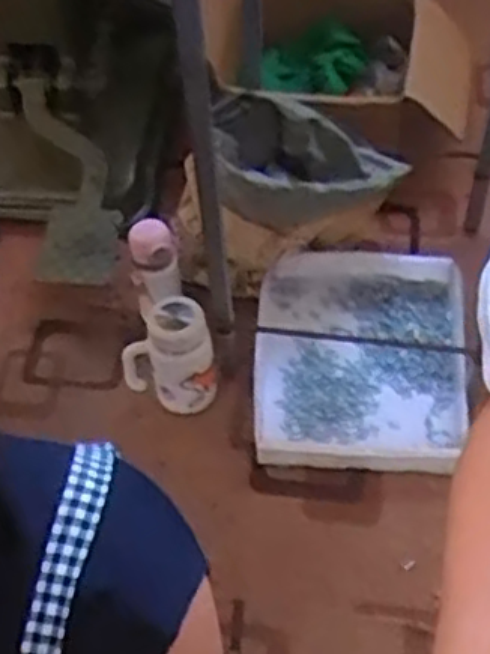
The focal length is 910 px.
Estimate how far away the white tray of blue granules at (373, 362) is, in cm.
151.7
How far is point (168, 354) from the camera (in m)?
1.439
